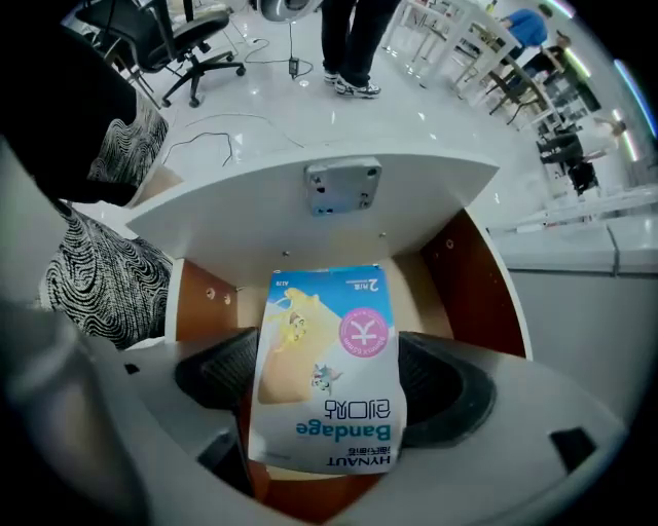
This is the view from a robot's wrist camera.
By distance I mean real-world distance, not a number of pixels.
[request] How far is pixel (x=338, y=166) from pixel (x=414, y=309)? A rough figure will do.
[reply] 19 cm
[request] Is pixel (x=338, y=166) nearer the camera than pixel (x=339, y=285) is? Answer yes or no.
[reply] yes
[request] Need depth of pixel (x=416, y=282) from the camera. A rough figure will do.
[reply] 19 cm
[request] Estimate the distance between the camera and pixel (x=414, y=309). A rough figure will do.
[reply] 18 cm
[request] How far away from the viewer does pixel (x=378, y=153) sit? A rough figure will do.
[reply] 7 cm
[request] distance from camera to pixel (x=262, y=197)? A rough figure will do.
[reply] 9 cm
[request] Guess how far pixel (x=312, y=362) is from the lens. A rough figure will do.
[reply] 7 cm
